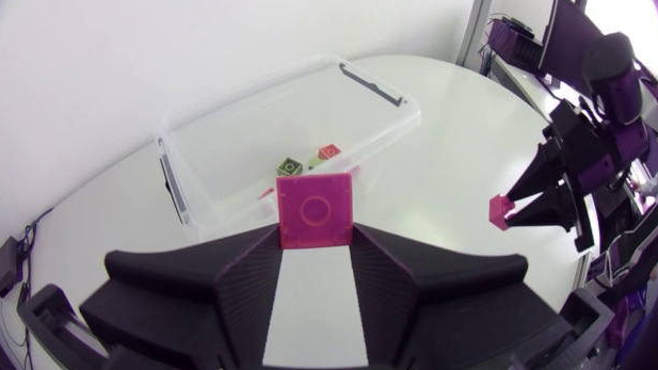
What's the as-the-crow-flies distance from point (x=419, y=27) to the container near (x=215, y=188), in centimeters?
98.4 centimeters.
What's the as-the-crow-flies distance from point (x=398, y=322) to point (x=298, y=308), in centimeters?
28.2 centimeters.
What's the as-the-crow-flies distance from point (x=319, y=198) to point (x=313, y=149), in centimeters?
34.8 centimeters.
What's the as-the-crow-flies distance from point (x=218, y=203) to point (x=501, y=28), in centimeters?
148.4 centimeters.
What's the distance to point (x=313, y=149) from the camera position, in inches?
17.5 inches.
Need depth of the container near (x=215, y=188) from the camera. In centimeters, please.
34.6 centimeters.
